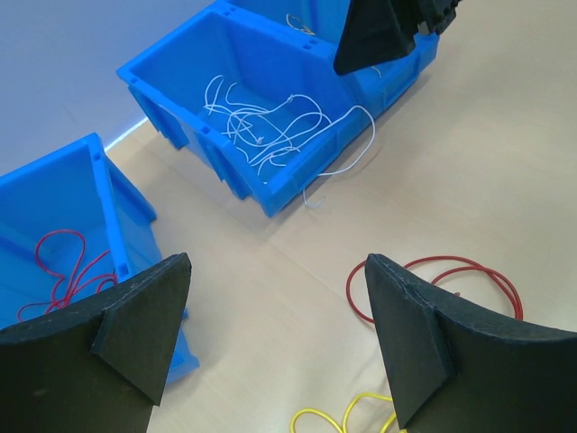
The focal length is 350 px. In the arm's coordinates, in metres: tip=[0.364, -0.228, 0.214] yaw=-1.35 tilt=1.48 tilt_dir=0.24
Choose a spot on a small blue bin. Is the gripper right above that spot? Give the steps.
Small blue bin: at (73, 189)
Going straight down, the gripper lands at: (328, 361)
Error right in the picture ≈ -0.253 m
Error up in the picture ≈ 0.168 m
Picture right, in the arm's axes = (cos(yaw), sin(yaw)) = (cos(-1.35), sin(-1.35)) = (0.219, -0.976)
Picture up, in the arm's axes = (-sin(yaw), cos(yaw)) = (0.976, 0.219)
Move = error right * picture right + error up * picture up = -0.253 * (0.219, -0.976) + 0.168 * (0.976, 0.219) = (0.109, 0.284) m
Goal = tip + move = (0.364, -0.228) + (0.109, 0.284) = (0.473, 0.056) m
Distance to move = sqrt(0.109^2 + 0.284^2) = 0.304 m
Lined up (within 0.02 m)? 0.304 >= 0.02, so no
